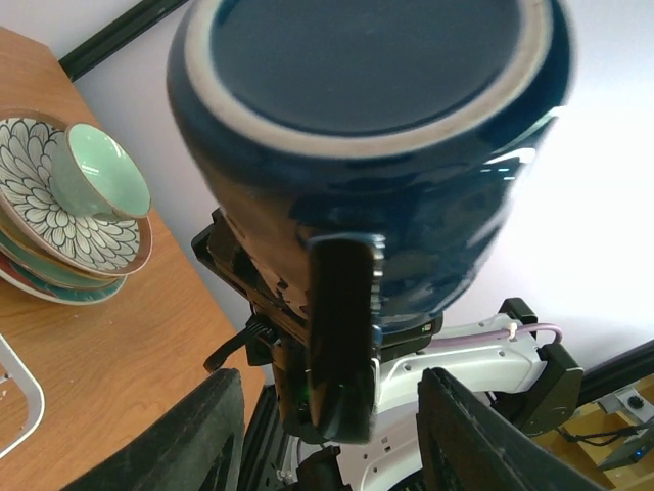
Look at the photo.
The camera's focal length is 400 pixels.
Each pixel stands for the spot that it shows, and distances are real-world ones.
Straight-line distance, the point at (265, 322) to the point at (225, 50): 17 cm.
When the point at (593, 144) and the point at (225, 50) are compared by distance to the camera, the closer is the point at (225, 50).
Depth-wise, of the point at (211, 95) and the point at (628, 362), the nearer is the point at (211, 95).
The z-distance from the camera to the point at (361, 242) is 7 cm.
